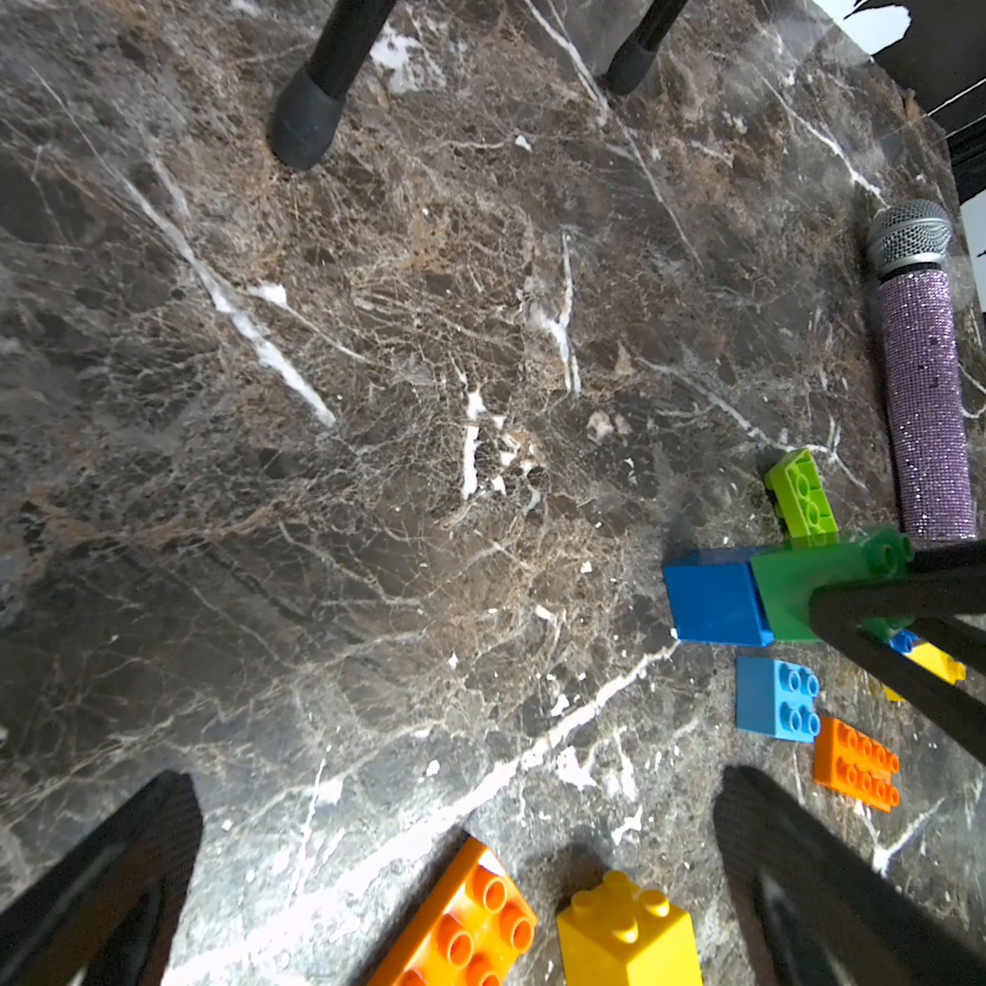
### Please give the horizontal and the vertical move that line up the jaws with the orange brick at (465, 939). Give it in m. Round it. Answer in a sentence.
The gripper is lined up with the orange brick at (465, 939) once it moves 0.01 m right and 0.10 m down.

### Looking at this frame, how far are the fingertips from the blue brick at (777, 686), in m? Round it. Answer in a sentence.
Distance from the claw tips to the blue brick at (777, 686) is estimated at 0.22 m.

### right of the claw: the green block at (865, 559)?
Yes

### How far ahead of the fingertips, along the approach axis, is the green block at (865, 559), in m? Round it. Answer in a sentence.
Depth-wise, along the approach, the green block at (865, 559) lies in front of the fingers by 0.10 m.

### Checking: how far is the orange brick at (465, 939) from my camera right now, in m? Round it. Answer in a sentence.
In this image, the depth of the orange brick at (465, 939) is roughly 0.16 m.

